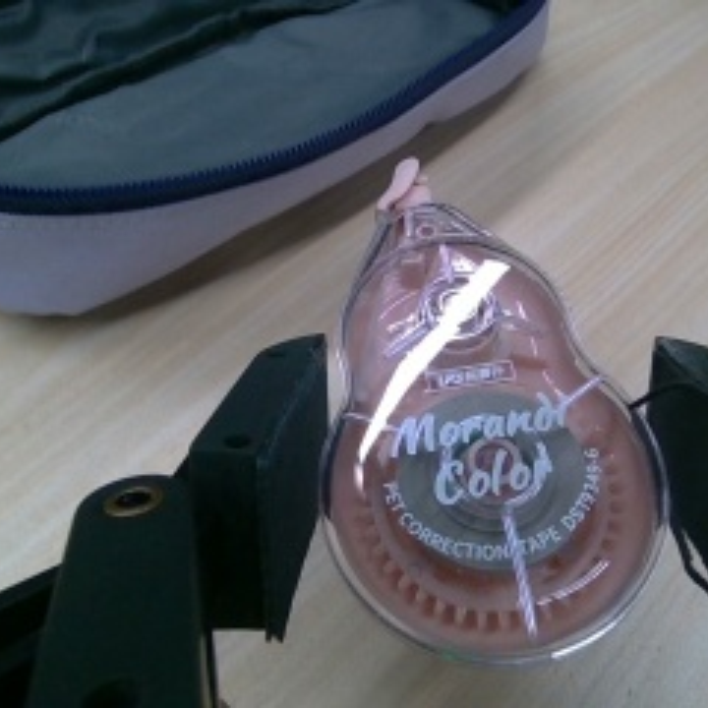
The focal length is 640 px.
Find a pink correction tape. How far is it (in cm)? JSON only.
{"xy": [494, 497], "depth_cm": 7.7}
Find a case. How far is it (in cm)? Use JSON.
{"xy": [107, 128], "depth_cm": 21.4}
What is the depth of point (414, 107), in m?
0.18
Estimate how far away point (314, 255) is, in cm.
19.5
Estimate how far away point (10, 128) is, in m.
0.21
